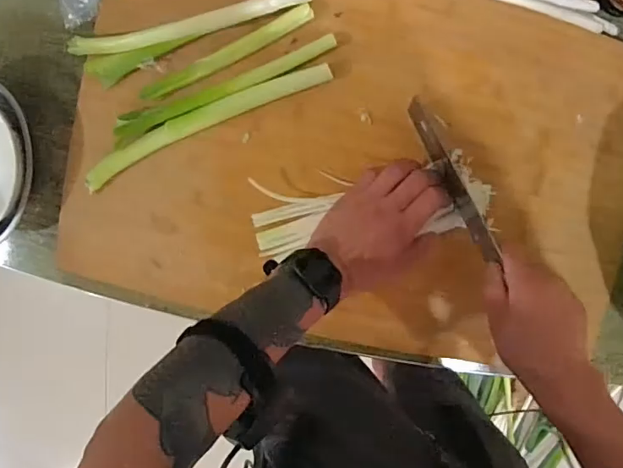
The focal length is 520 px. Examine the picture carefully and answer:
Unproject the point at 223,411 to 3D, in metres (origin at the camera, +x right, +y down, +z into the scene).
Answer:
(-0.064, 0.126, 0.354)

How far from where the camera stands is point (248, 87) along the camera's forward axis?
518 millimetres

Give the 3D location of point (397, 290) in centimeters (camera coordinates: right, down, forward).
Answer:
(9.1, 6.1, 55.1)

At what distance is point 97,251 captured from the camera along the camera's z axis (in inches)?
22.44

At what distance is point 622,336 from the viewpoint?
0.559 meters

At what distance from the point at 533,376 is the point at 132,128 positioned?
1.504ft

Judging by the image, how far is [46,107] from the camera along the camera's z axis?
1.800ft

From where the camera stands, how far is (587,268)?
538mm

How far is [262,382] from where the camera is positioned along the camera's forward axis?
396 millimetres

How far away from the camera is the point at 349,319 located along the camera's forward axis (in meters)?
0.551

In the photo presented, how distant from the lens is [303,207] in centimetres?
53.2

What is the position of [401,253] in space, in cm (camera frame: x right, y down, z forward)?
(8.3, 1.8, 47.9)

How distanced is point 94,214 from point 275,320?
27.2 cm

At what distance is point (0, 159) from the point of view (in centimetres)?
53.9
